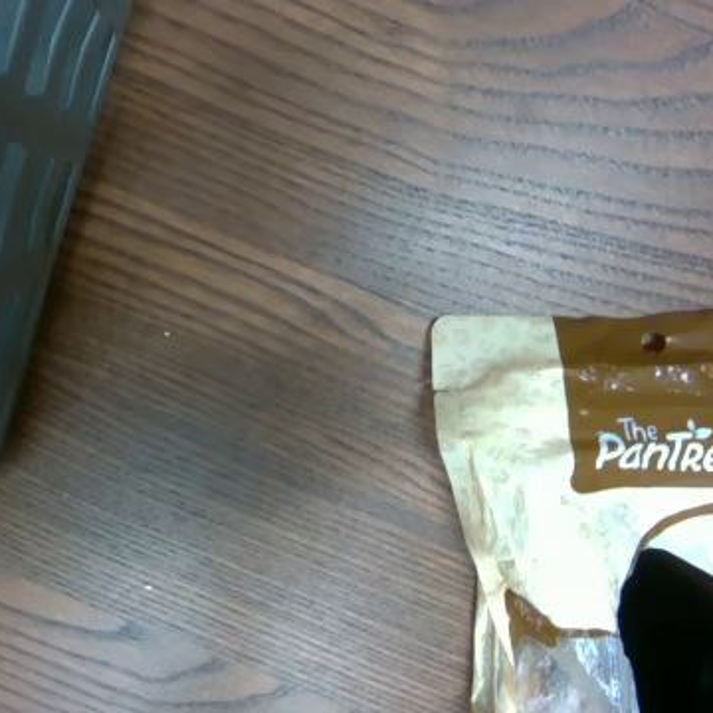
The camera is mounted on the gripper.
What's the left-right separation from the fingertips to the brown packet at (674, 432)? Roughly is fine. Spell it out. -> Five inches to the right.
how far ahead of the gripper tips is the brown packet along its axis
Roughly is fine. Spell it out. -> Four inches.
